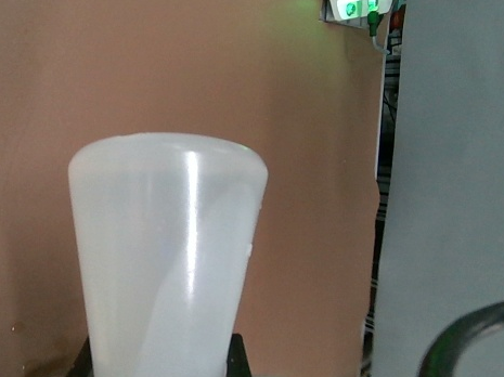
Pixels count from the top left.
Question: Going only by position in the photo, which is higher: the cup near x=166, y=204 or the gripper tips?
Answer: The cup near x=166, y=204 is higher in the photo.

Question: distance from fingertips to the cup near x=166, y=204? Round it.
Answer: About 0.07 metres from the cup near x=166, y=204.

